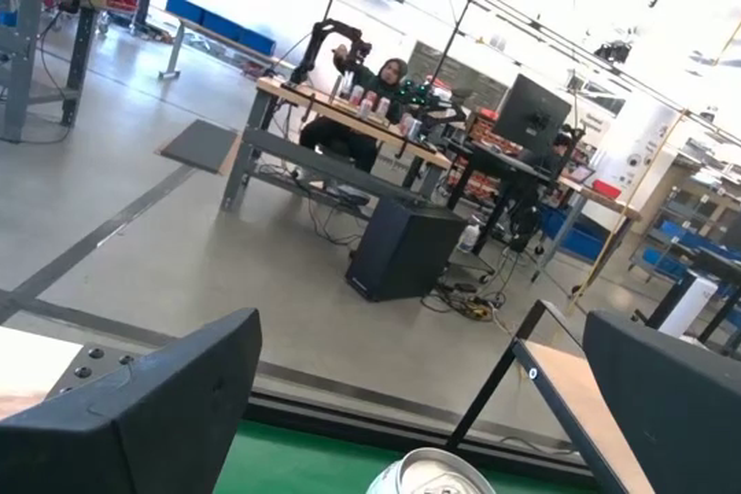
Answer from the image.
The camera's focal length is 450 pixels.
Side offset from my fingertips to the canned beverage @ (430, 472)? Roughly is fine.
That's 3 cm right.

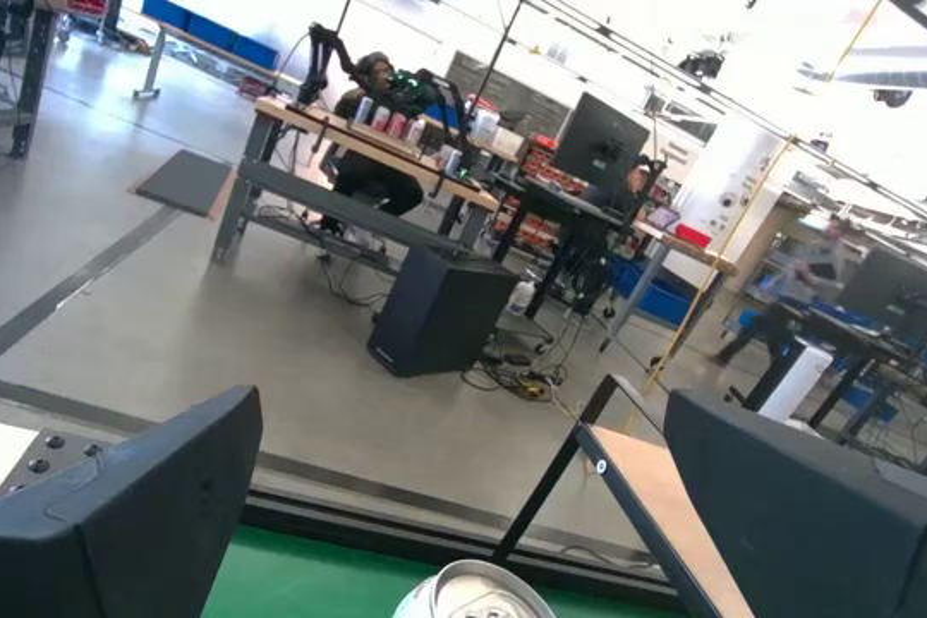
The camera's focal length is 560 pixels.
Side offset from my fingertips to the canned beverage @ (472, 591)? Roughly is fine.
That's 3 cm right.

